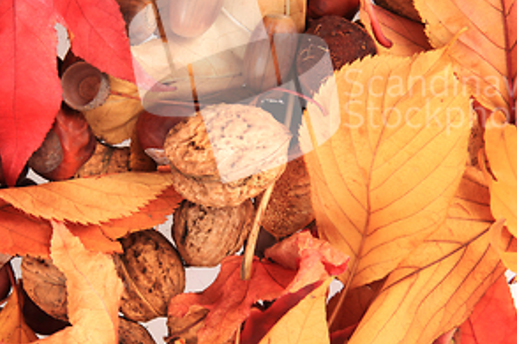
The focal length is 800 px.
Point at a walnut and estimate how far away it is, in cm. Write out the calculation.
Pixel: (226, 154)
Endpoints: (172, 168), (290, 136)
Size in pixels = √((290 - 172)² + (168 - 136)²) = 122 px
Real size ≈ 4.0 cm
Depth = focal length × real size / size in pixels = 800 × 4.0 / 122 = 26.2 cm
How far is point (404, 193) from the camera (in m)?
0.249
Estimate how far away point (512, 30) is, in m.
0.247
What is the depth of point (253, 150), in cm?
26.1
